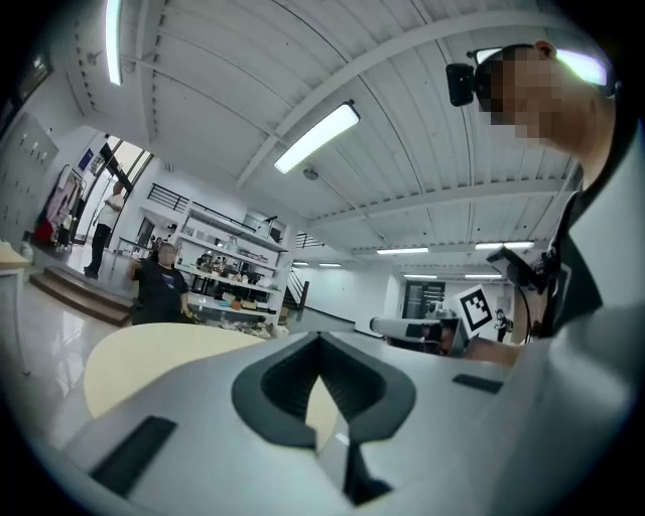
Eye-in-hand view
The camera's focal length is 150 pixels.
Prompt: Pick the farther one: the spot at pixel 319,204 or the spot at pixel 441,163.
Response: spot at pixel 319,204

Prompt: Pick the farther one: the spot at pixel 303,171 or the spot at pixel 450,262.
Response: spot at pixel 450,262

Prompt: Pick the farther one: the spot at pixel 362,195 or the spot at pixel 360,227.
Response: spot at pixel 360,227

Prompt: How far off is the spot at pixel 324,230 from the spot at pixel 450,262, in centimeters? Digits only.
Response: 425

Prompt: For this image, determine the depth of the spot at pixel 324,230. I need it in centimeters. Digits only.
Response: 418

